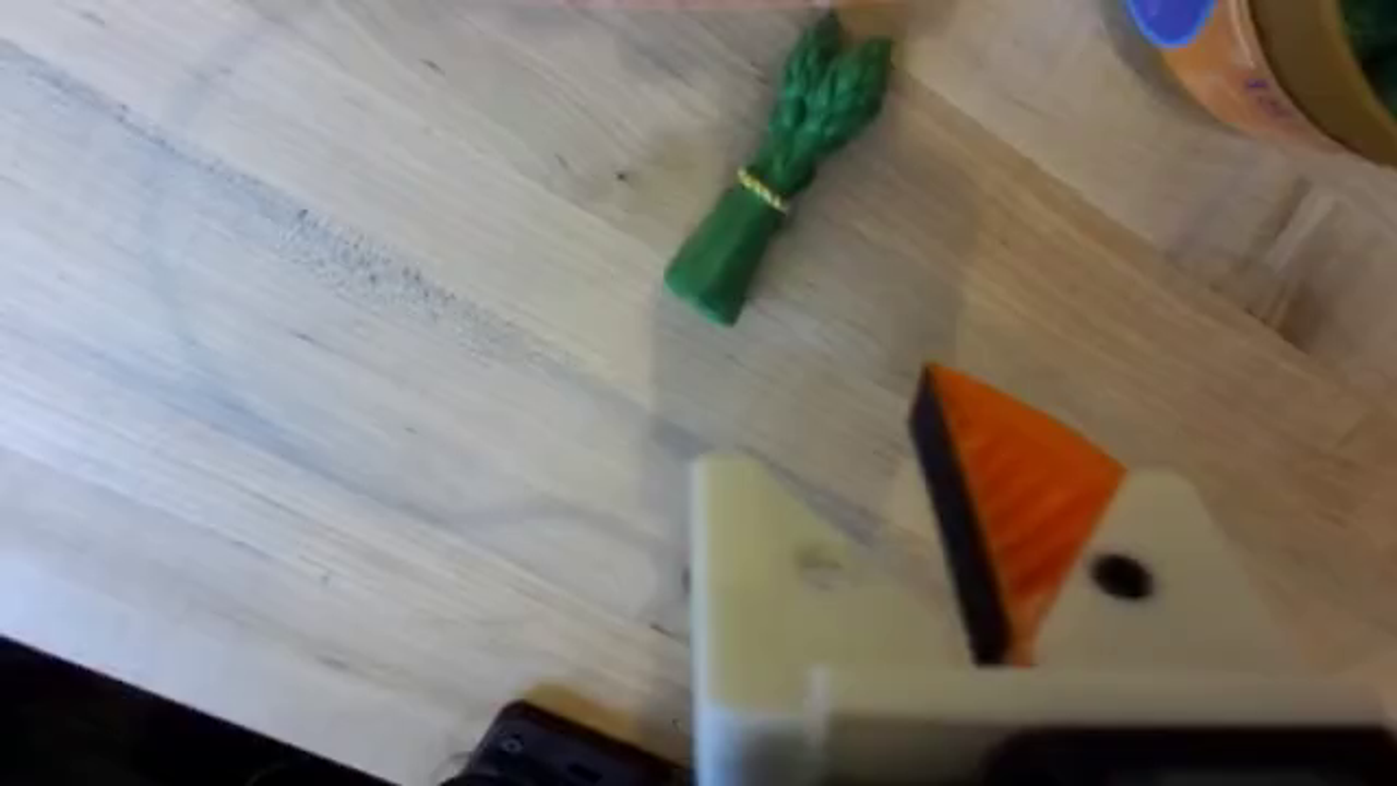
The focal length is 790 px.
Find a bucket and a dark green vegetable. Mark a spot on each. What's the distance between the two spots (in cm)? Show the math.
Bucket: at (1288, 79), depth ≈ 20.7 cm
Dark green vegetable: at (778, 177), depth ≈ 26.5 cm
Difference in the image plane ≈ 12.7 cm
Depth difference = 26.5 - 20.7 = 5.8 cm
Straight-line distance = √(difference in the image plane² + depth difference²) = √(12.7² + 5.8²) = 14.0 cm
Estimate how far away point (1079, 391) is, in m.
0.295
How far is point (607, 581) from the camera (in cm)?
31.3
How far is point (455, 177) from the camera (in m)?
0.270
